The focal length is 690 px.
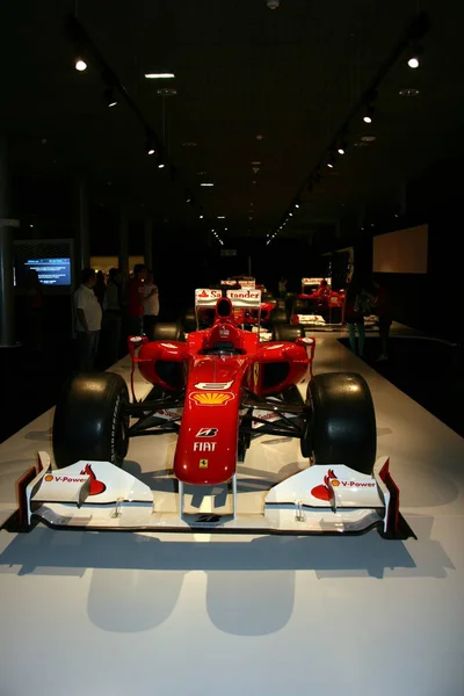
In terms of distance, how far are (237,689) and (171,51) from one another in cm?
637

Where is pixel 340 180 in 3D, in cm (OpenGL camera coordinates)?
(262, 405, -1664)

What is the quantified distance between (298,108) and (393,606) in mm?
7781

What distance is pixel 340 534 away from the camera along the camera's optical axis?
3375mm

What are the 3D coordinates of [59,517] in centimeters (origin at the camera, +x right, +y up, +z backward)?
(-91, -89, -362)

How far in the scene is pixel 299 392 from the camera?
812 cm

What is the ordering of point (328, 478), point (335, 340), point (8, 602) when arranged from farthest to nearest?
point (335, 340) → point (328, 478) → point (8, 602)

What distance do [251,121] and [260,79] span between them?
2.18m

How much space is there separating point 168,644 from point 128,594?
1.55 feet

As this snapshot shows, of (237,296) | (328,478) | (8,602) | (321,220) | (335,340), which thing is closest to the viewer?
(8,602)

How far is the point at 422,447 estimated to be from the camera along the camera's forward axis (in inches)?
226

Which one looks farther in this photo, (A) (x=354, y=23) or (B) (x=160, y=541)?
(A) (x=354, y=23)

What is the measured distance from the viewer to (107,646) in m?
2.84

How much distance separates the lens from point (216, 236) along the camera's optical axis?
41156 mm

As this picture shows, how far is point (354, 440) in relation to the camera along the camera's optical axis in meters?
4.20

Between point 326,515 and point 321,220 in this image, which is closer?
point 326,515

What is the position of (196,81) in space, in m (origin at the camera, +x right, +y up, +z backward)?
(-0.42, 3.18, -8.23)

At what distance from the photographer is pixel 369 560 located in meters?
3.62

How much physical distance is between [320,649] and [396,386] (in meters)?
6.16

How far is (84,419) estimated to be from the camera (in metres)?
4.22

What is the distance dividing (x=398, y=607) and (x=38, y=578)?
5.70 ft

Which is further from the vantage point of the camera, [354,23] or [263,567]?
[354,23]

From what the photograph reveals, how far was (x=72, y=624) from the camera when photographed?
9.84 ft
